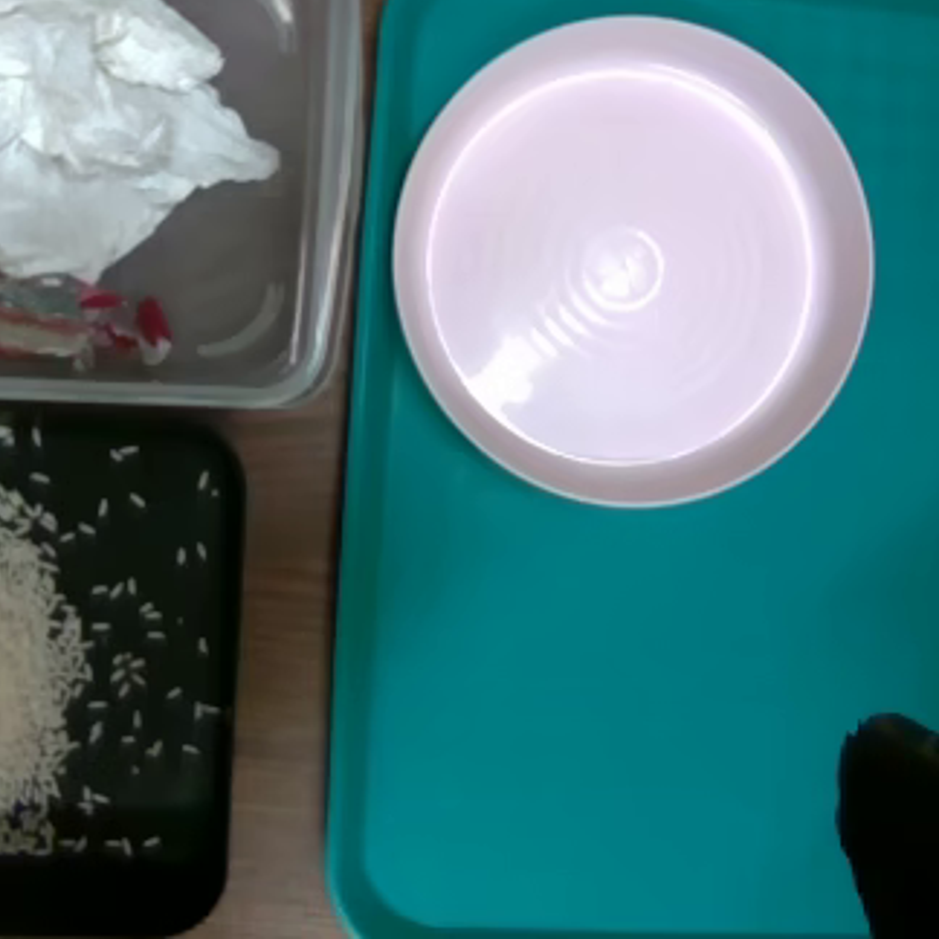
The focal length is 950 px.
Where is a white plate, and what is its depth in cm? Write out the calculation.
Pixel: (636, 218)
Endpoints: (633, 18), (633, 505)
Apparent span = 505 - 18 = 487 px
True span: about 18.8 cm
Distance from the camera = focal length * true span / apparent span = 950 * 18.8 / 487 = 36.7 cm
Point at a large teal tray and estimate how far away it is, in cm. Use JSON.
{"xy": [615, 668], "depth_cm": 38.2}
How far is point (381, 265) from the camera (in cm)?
36.4
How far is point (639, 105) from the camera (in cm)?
37.4
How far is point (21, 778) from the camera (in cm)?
36.4
